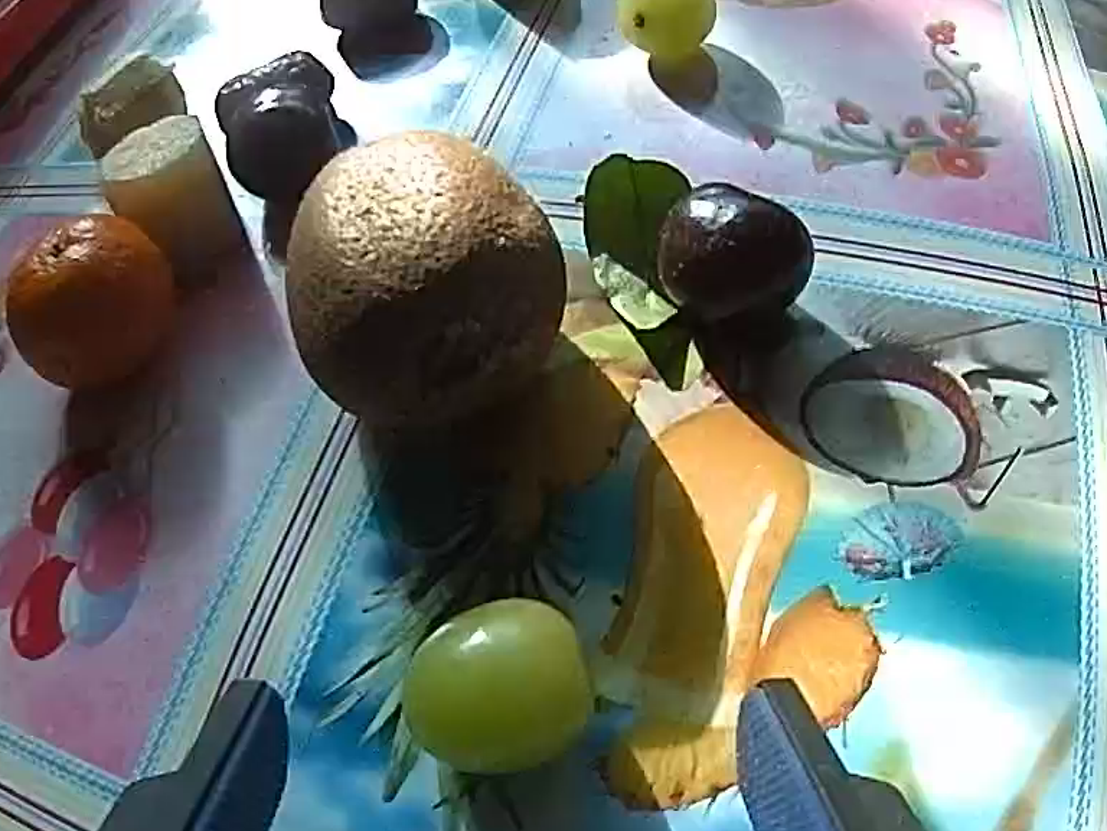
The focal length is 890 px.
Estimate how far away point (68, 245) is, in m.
0.16
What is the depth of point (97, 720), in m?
0.14
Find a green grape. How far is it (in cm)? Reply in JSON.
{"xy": [498, 686], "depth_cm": 11.1}
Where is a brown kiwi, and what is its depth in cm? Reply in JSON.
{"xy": [425, 269], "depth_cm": 12.8}
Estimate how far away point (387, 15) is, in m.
0.23
